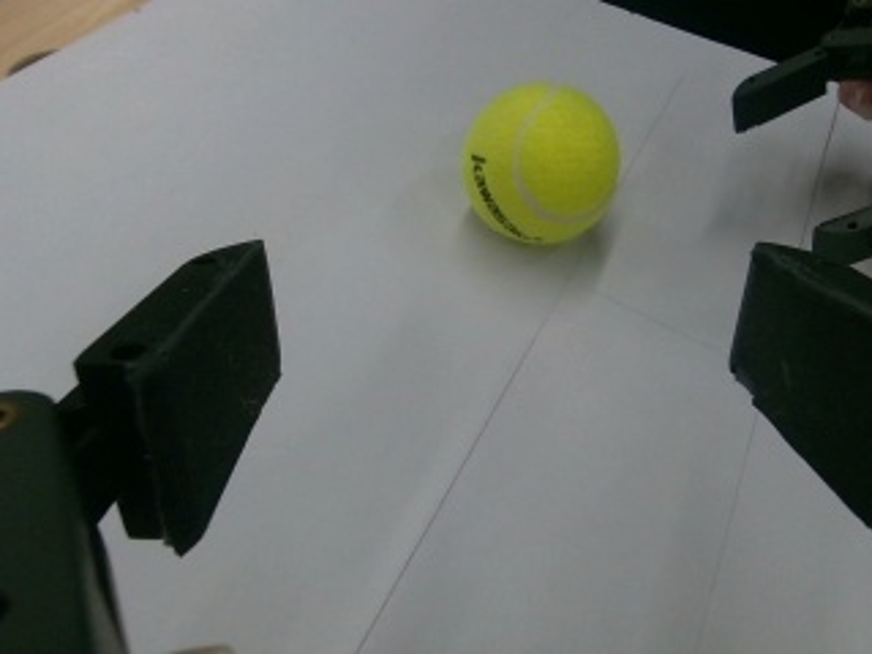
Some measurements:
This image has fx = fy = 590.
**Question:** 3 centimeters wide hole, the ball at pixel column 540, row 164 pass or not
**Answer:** no

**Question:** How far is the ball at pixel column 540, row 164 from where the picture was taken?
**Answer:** 22.5 centimeters

